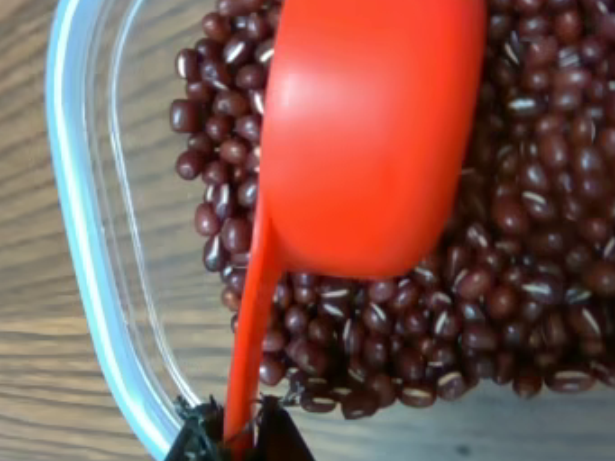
<question>Which has the larger distance to the camera, the point at [202, 443] or the point at [484, 443]?</question>
<answer>The point at [484, 443]</answer>
<question>Range to the point at [128, 280]? I need it in millimeters. A rough figure will do.</question>
<answer>195 mm</answer>
<question>The point at [458, 420] — depth? I need it in millimeters. A rough figure will do.</question>
<answer>159 mm</answer>
<question>distance camera the point at [109, 191]
I need it in millimeters. A rough figure will do.</question>
<answer>193 mm</answer>
<question>Camera-to-point at [597, 4] range? I need it in millimeters. A rough figure will do.</question>
<answer>109 mm</answer>
<question>Depth estimate for the point at [40, 18], please. I need it in millimeters. A rough figure will do.</question>
<answer>195 mm</answer>
